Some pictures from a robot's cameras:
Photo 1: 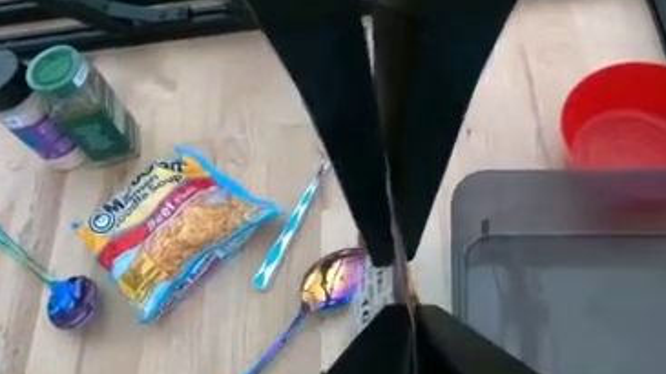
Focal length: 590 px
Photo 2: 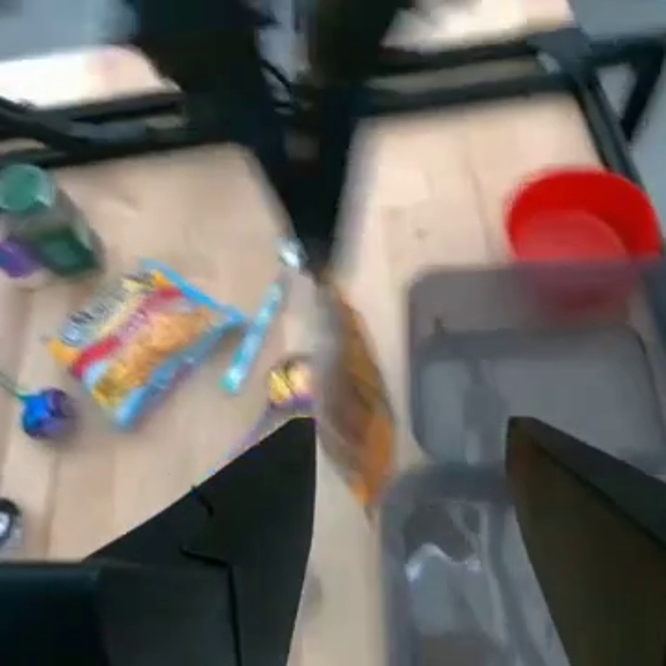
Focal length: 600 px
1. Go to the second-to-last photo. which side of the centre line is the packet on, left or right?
Left.
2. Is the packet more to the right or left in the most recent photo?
Left.
